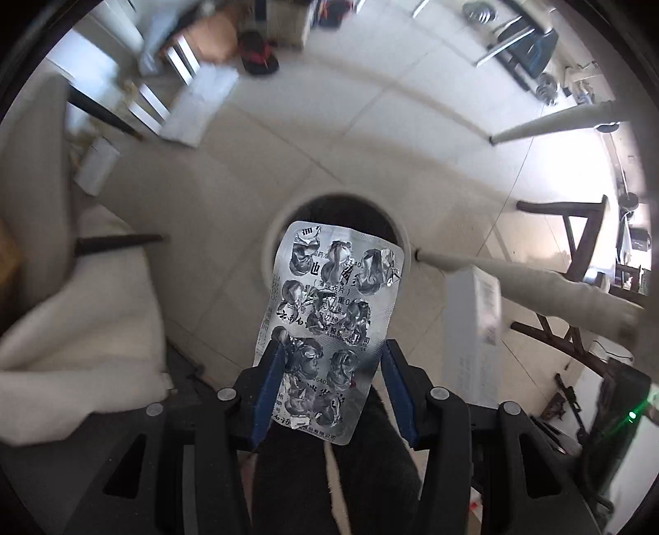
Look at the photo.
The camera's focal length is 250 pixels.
I'd like the distance from the camera to the pale tiled floor seen at [412, 136]. (Unit: centimetres)
=> 65.9 centimetres
I'd like the distance from the camera to the point at [153, 418]. (Unit: centimetres)
=> 6.0 centimetres
I'd like the distance from the camera to the point at [241, 255]. (Unit: centimetres)
=> 63.4 centimetres
I'd like the distance from the camera to the point at [320, 154]. (Unit: centimetres)
=> 62.4 centimetres
